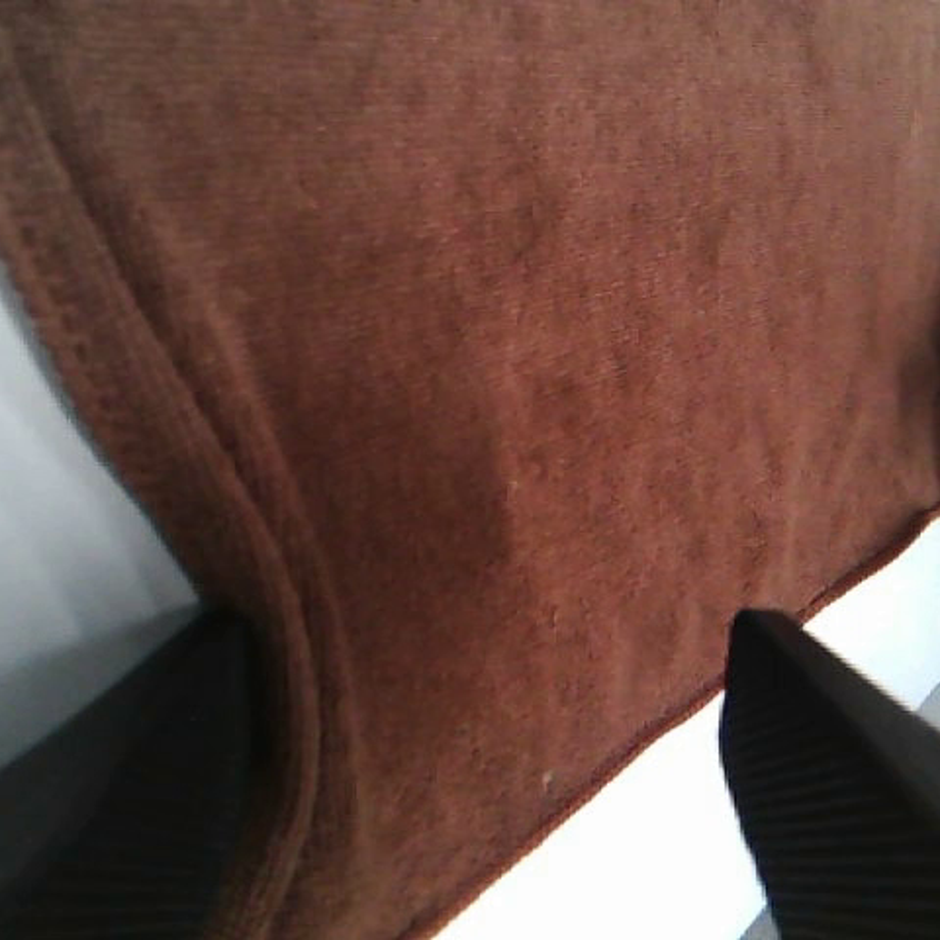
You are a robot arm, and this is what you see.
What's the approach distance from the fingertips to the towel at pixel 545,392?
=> Roughly 0.045 m.
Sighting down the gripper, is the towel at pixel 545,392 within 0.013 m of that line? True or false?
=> False.
